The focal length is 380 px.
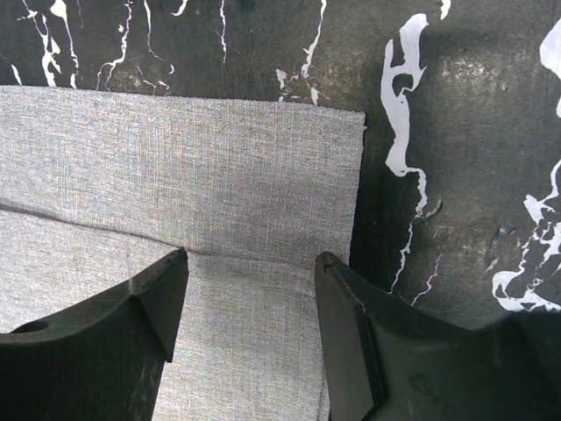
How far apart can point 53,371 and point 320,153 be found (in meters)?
0.11

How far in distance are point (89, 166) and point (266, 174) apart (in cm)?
8.6

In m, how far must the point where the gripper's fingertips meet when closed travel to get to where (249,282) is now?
0.02

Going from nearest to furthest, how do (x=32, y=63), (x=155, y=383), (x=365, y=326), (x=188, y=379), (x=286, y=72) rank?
1. (x=365, y=326)
2. (x=155, y=383)
3. (x=286, y=72)
4. (x=32, y=63)
5. (x=188, y=379)

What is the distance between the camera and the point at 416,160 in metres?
0.14

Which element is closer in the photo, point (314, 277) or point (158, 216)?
point (314, 277)

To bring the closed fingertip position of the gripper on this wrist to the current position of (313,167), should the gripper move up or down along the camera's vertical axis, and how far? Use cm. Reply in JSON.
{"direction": "up", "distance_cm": 3.5}

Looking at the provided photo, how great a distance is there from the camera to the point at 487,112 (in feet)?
0.41

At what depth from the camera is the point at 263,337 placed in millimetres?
173

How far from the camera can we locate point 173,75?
150mm

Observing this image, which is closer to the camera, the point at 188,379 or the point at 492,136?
the point at 492,136

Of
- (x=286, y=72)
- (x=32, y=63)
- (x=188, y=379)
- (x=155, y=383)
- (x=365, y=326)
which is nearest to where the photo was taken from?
(x=365, y=326)

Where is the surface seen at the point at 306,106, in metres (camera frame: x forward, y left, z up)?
(0.137, -0.009, 0.037)

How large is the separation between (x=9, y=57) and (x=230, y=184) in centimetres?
12.0

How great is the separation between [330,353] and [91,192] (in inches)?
5.24

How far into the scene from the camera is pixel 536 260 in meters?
0.13

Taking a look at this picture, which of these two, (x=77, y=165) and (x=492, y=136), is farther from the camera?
(x=77, y=165)

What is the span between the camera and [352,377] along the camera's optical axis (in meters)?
0.09

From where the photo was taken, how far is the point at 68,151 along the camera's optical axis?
174 millimetres

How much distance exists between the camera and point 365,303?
0.09m

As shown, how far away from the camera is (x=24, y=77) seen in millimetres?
170

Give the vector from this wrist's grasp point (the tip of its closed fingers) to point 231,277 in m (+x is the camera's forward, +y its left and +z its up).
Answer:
(0.019, 0.009, -0.011)

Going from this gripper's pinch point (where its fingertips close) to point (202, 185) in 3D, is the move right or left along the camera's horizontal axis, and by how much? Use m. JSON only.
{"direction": "left", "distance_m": 0.020}

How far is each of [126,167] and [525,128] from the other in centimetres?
15.2

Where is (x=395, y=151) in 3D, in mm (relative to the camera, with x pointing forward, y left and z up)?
(136, -41, 21)

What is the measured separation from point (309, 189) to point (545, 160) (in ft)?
0.26

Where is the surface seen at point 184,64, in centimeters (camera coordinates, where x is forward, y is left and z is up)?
(14.8, 3.8, 5.7)
